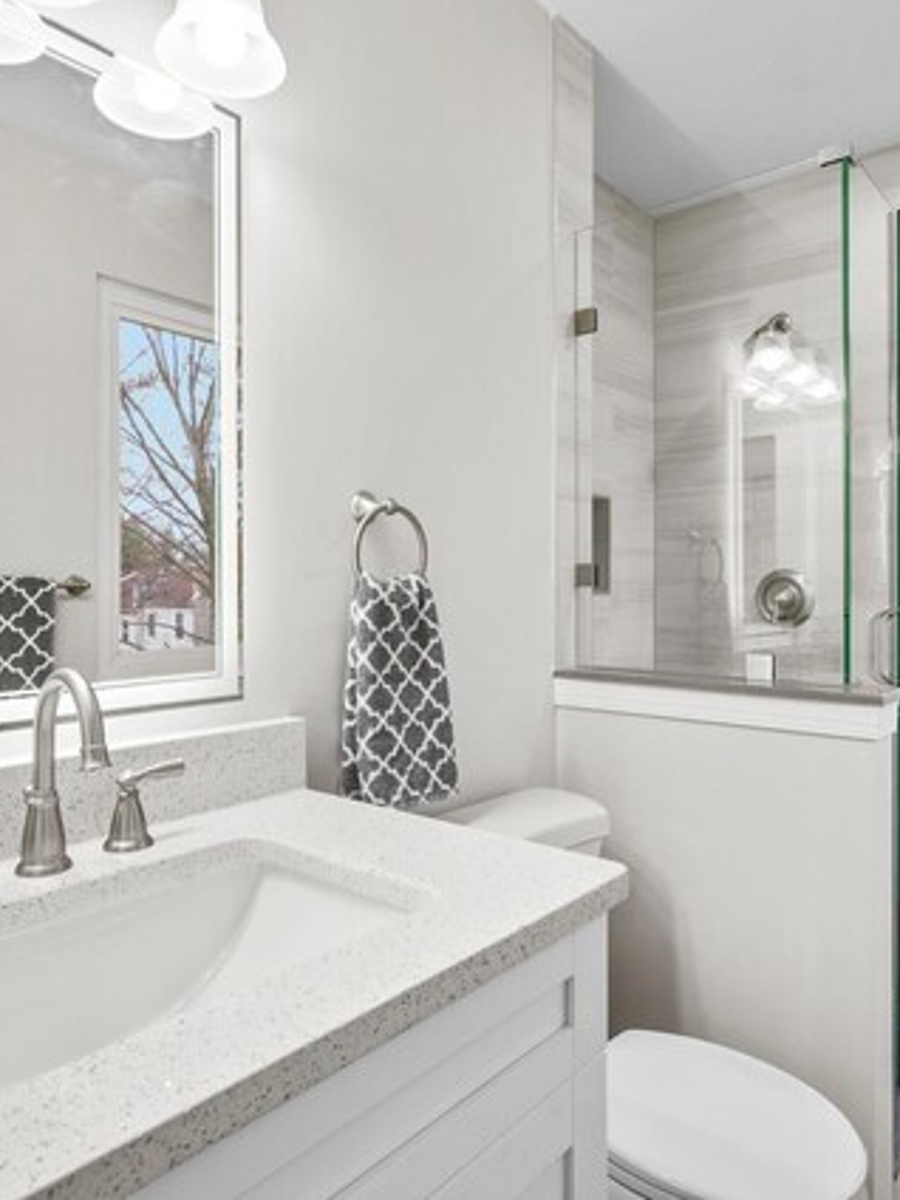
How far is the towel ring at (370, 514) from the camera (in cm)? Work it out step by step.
Endpoints: (361, 489), (361, 573)
True span ~ 14.4 cm
Span in pixels = 573 - 489 = 84 px
Focal length ~ 850 px
Distance = focal length * true span / span in pixels = 850 * 14.4 / 84 = 145.7 cm
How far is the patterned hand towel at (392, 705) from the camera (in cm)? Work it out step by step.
Endpoints: (401, 575), (401, 809)
True span ~ 38.6 cm
Span in pixels = 809 - 575 = 234 px
Distance = focal length * true span / span in pixels = 850 * 38.6 / 234 = 140.2 cm
